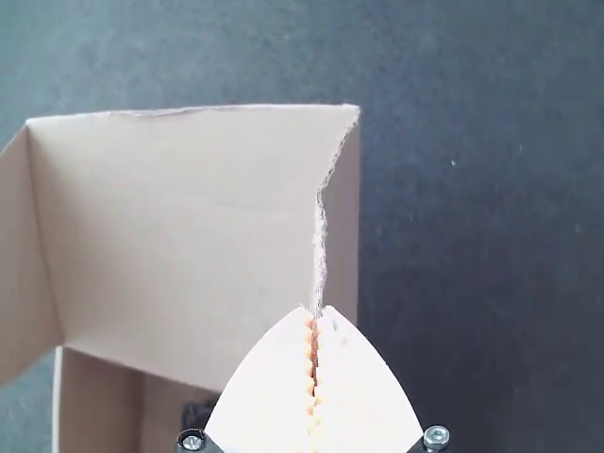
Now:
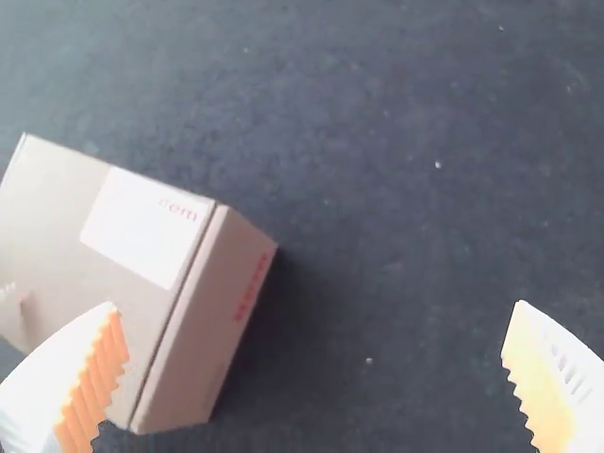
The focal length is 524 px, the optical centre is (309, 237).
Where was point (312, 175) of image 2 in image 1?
[510, 357]
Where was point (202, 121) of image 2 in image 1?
[389, 249]
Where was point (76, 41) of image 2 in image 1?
[208, 59]
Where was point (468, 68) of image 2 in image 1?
out of view
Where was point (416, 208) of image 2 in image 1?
[596, 412]
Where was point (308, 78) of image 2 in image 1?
[525, 229]
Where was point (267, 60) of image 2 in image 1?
[479, 187]
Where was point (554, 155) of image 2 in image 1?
out of view
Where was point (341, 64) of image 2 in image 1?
[563, 220]
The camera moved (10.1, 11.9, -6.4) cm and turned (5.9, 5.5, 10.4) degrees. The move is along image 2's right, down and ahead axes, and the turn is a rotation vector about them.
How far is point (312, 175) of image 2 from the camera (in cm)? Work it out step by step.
Match in image 1: (510, 357)
Lens distortion: too large to triangulate
Estimated depth ≈ 34.1 cm
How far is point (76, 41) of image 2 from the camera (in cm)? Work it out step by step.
Match in image 1: (208, 59)
Lens distortion: too large to triangulate
Estimated depth ≈ 44.0 cm
